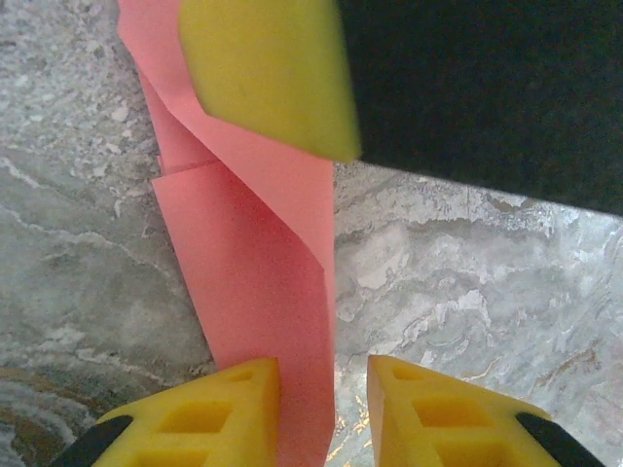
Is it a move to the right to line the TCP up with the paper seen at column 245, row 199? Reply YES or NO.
NO
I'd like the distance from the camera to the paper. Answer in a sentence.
The scene depth at the paper is 8.8 centimeters.
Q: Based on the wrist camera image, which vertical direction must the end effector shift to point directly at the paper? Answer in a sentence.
For the jaws to point directly at the paper, the camera frame direction is up.
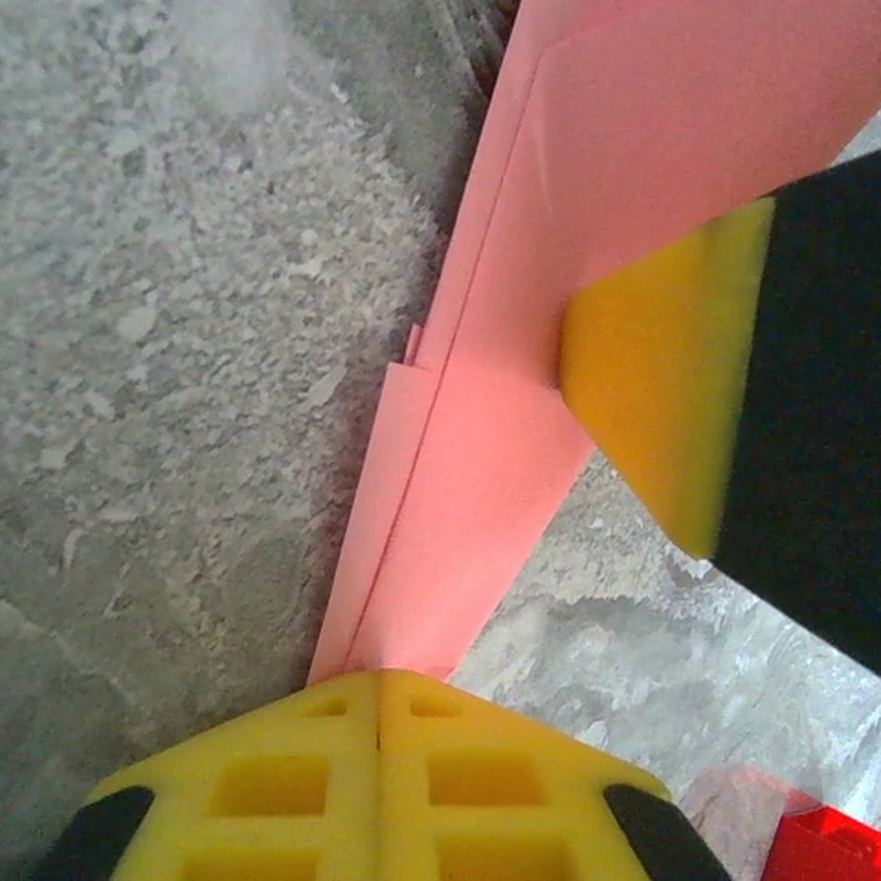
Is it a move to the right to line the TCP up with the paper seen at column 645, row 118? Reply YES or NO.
YES
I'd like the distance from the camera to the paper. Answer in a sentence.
The scene depth at the paper is 10.0 centimeters.
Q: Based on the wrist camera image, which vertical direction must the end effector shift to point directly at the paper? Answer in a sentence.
For the jaws to point directly at the paper, the camera frame direction is up.
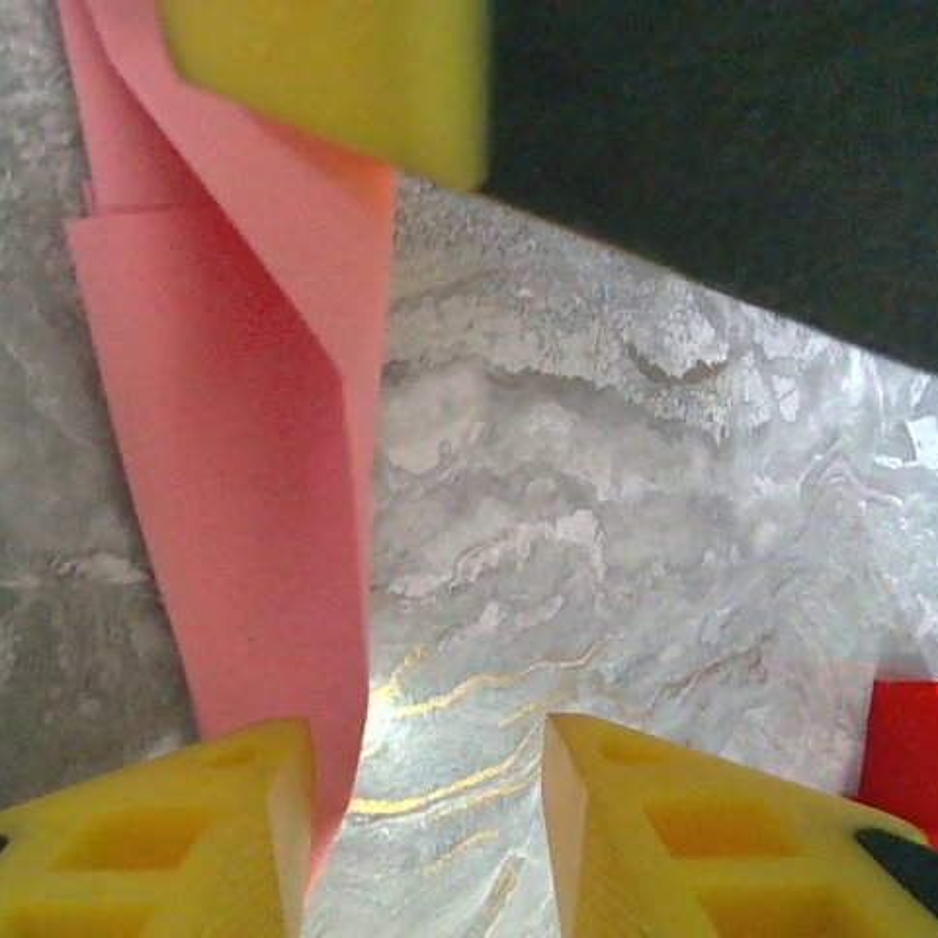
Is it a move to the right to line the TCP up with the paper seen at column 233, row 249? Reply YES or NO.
NO
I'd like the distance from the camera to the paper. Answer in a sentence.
The scene depth at the paper is 9.2 centimeters.
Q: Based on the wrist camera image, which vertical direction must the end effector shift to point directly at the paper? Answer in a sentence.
For the jaws to point directly at the paper, the camera frame direction is up.
